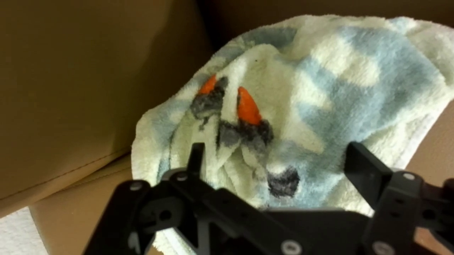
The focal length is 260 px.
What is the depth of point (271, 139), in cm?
16.1
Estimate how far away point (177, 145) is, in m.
0.184
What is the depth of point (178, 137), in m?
0.185
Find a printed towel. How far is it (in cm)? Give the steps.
Pixel: (302, 106)
Endpoints: (166, 100), (436, 119)
Apparent size = √((436 - 166)² + (119 - 100)²) = 271 px
Actual size ≈ 16.7 cm
Distance from the camera = focal length × actual size / apparent size = 260 × 16.7 / 271 = 16.0 cm
